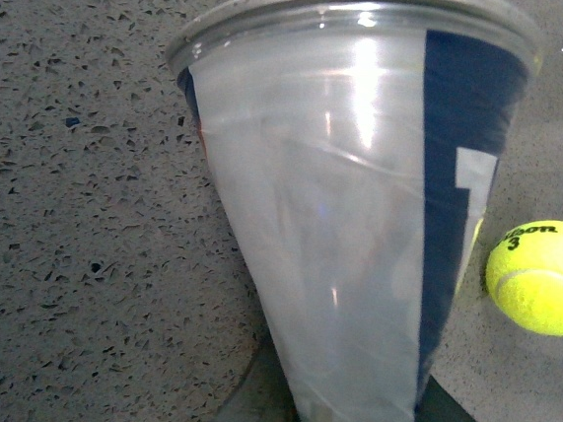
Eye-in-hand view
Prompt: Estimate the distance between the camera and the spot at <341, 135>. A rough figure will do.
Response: 58 mm.

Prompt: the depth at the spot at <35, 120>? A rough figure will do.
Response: 104 mm.

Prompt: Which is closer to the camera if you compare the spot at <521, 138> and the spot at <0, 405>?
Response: The spot at <0, 405>.

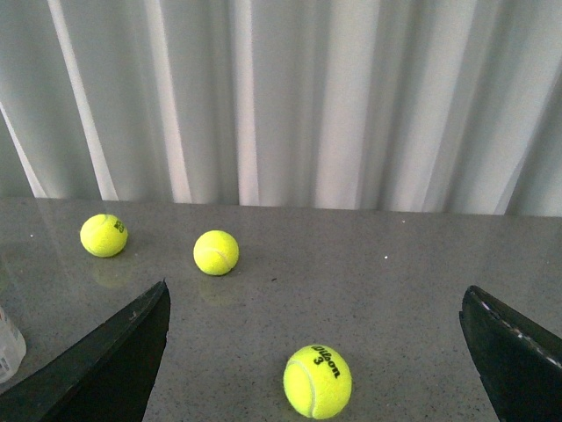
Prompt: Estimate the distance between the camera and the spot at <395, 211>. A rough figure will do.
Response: 719 mm.

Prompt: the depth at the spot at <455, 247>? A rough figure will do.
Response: 612 mm.

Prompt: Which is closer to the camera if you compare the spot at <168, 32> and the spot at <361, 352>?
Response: The spot at <361, 352>.

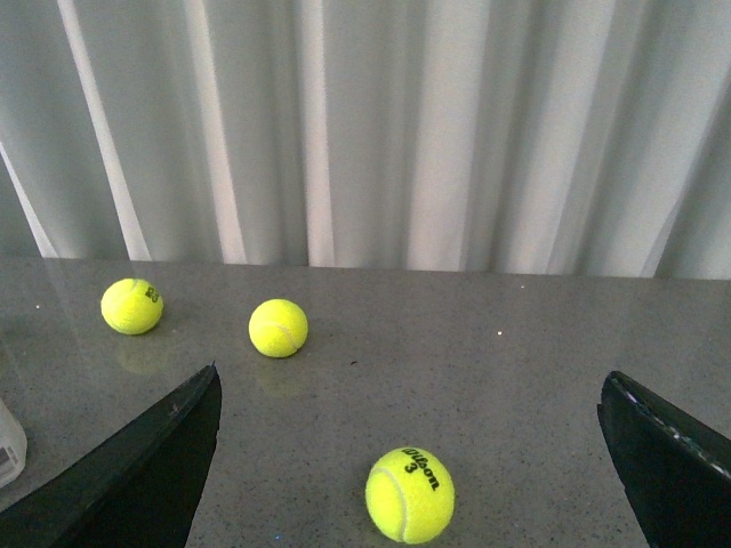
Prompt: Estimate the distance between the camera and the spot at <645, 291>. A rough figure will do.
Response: 680 mm.

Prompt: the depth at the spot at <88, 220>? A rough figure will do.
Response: 735 mm.

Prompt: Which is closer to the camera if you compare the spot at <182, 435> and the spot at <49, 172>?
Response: The spot at <182, 435>.

